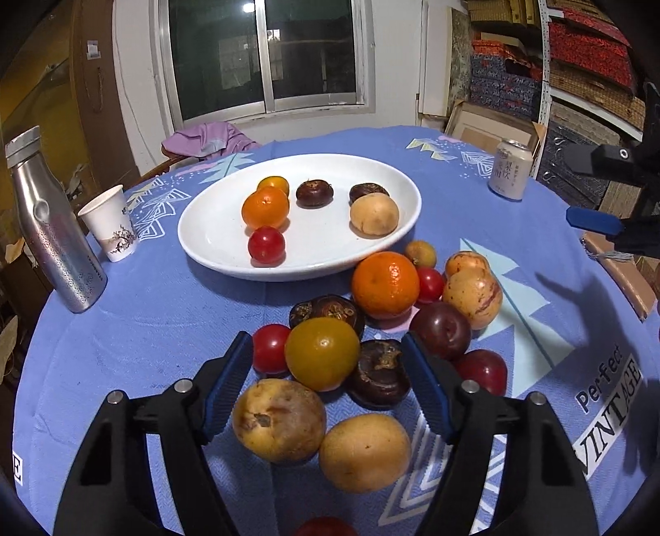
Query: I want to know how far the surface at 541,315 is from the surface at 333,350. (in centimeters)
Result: 19.0
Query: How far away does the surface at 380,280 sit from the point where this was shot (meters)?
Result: 0.154
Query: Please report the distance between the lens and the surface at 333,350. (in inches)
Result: 4.4
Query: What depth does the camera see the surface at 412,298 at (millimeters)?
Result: 153
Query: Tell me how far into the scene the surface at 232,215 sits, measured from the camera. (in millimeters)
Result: 284
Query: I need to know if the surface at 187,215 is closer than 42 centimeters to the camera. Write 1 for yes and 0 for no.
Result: 1
